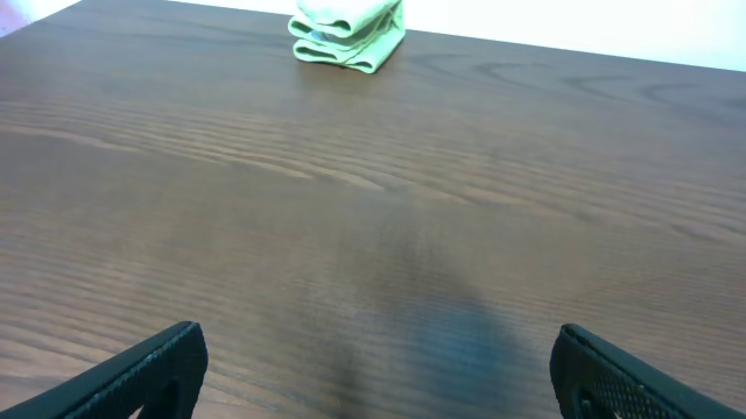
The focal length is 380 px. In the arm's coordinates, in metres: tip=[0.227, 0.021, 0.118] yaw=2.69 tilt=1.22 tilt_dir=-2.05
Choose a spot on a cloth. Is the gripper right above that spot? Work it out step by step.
Cloth: at (346, 33)
Spot straight below the gripper: below the picture
Gap right in the picture: about -0.028 m
Gap up in the picture: about 0.408 m
Picture right, in the arm's axes = (cos(yaw), sin(yaw)) = (cos(2.69), sin(2.69)) = (-0.900, 0.436)
Picture up, in the arm's axes = (-sin(yaw), cos(yaw)) = (-0.436, -0.900)
Move = gap right * picture right + gap up * picture up = -0.028 * (-0.900, 0.436) + 0.408 * (-0.436, -0.900) = (-0.153, -0.379) m
Target = tip + move = (0.227, 0.021) + (-0.153, -0.379) = (0.074, -0.358) m
Distance to move = sqrt((-0.153)^2 + (-0.379)^2) = 0.409 m
Lined up (within 0.02 m)? 0.409 >= 0.02, so no
